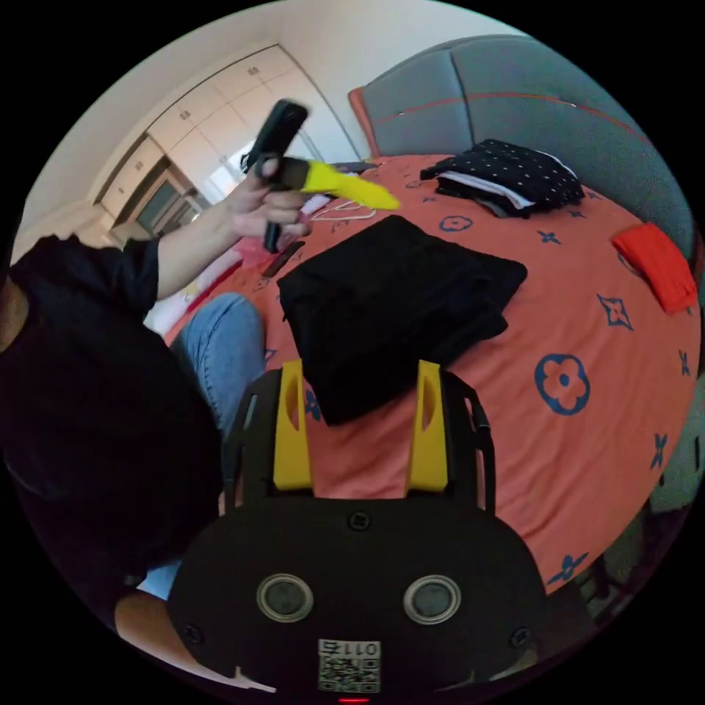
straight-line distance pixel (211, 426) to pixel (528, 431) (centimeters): 44.1
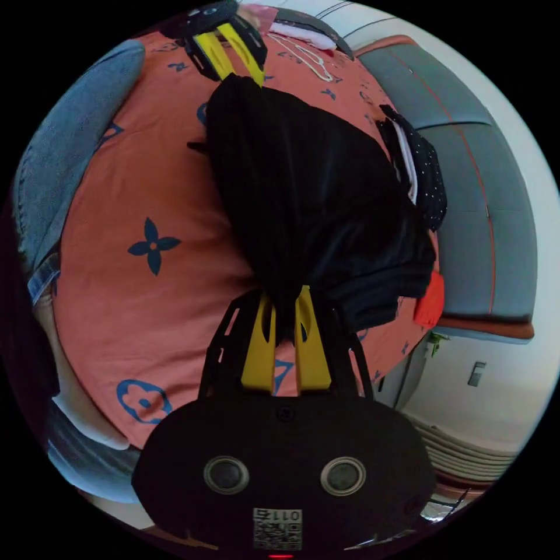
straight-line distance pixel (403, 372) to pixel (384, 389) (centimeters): 18.4
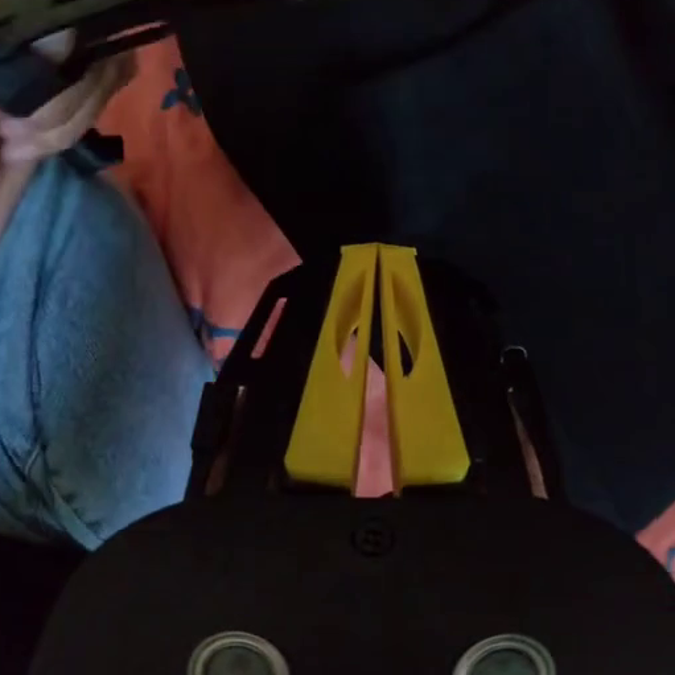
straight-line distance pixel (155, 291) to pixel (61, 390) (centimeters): 8.0
